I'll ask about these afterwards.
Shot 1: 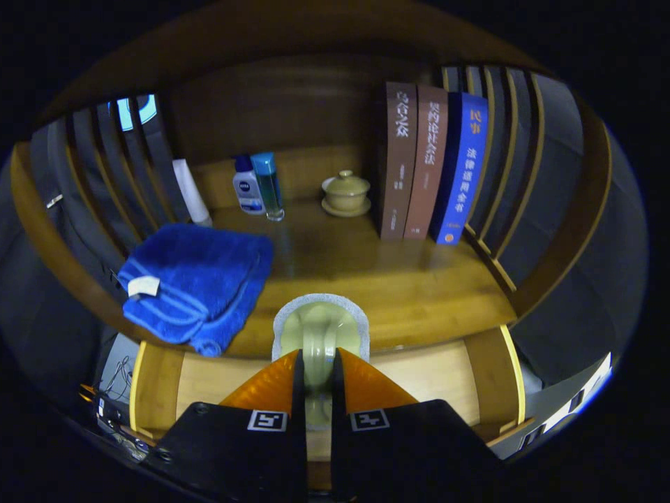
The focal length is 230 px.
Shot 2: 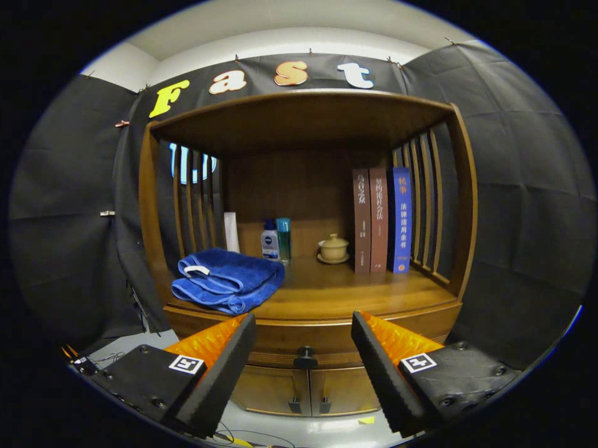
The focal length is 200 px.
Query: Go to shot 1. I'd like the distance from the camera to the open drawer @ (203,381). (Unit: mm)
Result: 265 millimetres
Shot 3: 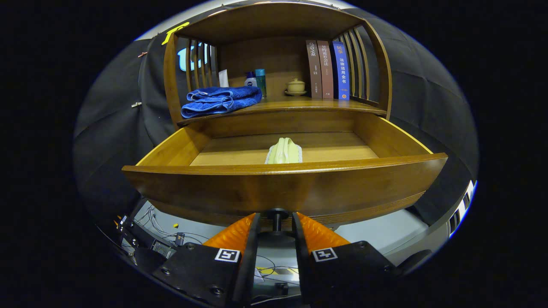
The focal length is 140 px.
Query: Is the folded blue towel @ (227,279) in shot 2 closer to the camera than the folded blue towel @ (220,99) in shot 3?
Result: no
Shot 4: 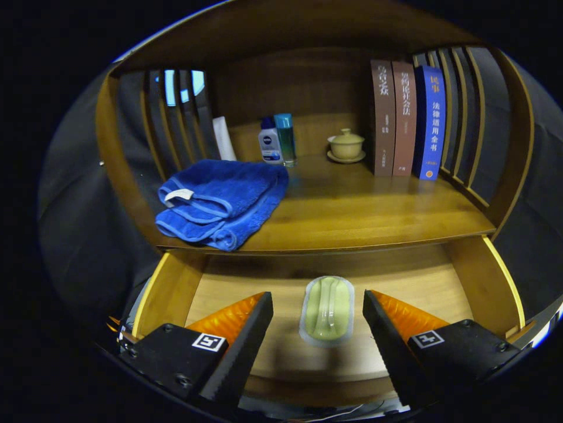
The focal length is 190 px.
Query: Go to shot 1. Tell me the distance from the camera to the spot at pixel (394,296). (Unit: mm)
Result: 263 millimetres
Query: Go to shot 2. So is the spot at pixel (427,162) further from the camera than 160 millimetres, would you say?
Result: yes
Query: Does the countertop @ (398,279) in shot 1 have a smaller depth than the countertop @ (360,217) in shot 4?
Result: no
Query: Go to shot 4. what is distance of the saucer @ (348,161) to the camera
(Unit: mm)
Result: 380 millimetres
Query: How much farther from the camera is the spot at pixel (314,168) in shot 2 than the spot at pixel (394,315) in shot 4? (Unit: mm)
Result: 500 millimetres
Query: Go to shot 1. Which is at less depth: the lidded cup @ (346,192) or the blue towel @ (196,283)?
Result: the blue towel
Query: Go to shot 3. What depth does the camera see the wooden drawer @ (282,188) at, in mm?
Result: 115 millimetres
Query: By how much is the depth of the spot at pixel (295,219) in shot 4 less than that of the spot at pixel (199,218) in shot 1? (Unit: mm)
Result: 119 millimetres
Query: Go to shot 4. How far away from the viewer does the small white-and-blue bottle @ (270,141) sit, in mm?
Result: 421 millimetres
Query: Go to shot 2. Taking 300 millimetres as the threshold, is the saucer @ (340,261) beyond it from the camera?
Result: yes
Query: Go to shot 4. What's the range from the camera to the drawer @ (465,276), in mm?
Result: 181 millimetres
